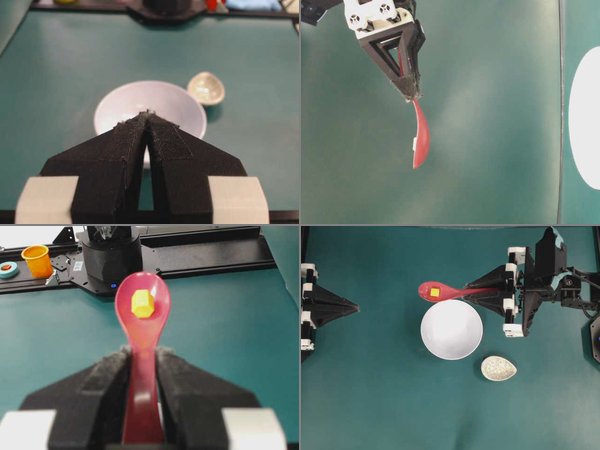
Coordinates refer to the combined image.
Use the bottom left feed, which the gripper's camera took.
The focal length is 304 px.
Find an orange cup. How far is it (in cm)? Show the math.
Pixel: (37, 259)
Opposite edges: (33, 245), (40, 278)
Span in the image = √((40 - 33)² + (278 - 245)²) = 34 px
Actual span ≈ 7.2 cm
Depth = focal length × actual span / span in the image = 304 × 7.2 / 34 = 64.4 cm
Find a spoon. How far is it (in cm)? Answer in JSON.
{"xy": [141, 319], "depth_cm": 17.3}
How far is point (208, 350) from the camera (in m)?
0.509
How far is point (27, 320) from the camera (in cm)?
57.1
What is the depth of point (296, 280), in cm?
55.5
